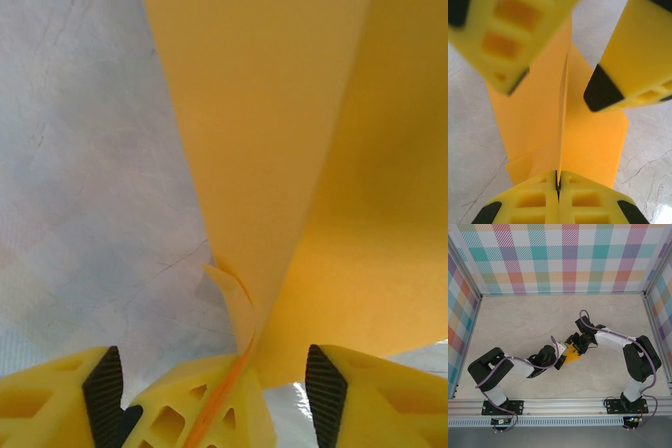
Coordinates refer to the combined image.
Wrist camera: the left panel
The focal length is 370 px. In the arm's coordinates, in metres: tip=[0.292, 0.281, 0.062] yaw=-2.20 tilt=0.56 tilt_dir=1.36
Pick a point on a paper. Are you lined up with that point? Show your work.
Paper: at (305, 140)
Spot straight below the gripper: (282, 249)
Error right in the image ≈ 0.002 m
Error up in the image ≈ 0.040 m
Image right, in the arm's axes = (cos(yaw), sin(yaw)) = (cos(-2.20), sin(-2.20)) = (-0.589, -0.808)
Image up, in the arm's axes = (-sin(yaw), cos(yaw)) = (0.808, -0.589)
Move = error right × image right + error up × image up = 0.002 × (-0.589, -0.808) + 0.040 × (0.808, -0.589) = (0.031, -0.025) m
Goal = tip + move = (0.292, 0.281) + (0.031, -0.025) = (0.323, 0.256) m
Length of the move = √(0.031² + (-0.025)²) = 0.040 m
Lined up (within 0.02 m)? 0.040 ≥ 0.02, so no
